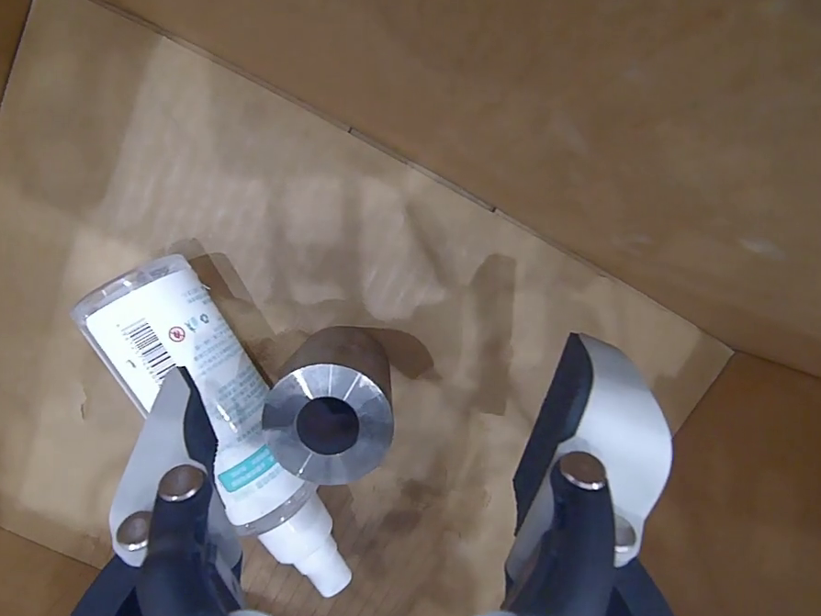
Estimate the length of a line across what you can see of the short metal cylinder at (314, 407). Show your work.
True size ≈ 3.7 cm
Edges: (263, 411), (391, 401)
Size in pixels = √((391 − 263)² + (411 − 401)²) = 128 px
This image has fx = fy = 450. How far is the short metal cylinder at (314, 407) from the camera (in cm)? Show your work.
Depth = focal length × true size ÷ size in pixels = 450 × 3.7 ÷ 128 = 13.0 cm
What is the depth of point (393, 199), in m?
0.16
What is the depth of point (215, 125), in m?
0.15
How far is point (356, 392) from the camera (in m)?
0.13
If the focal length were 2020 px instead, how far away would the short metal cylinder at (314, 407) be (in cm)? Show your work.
Depth = focal length × true size ÷ size in pixels = 2020 × 3.7 ÷ 128 = 58.4 cm
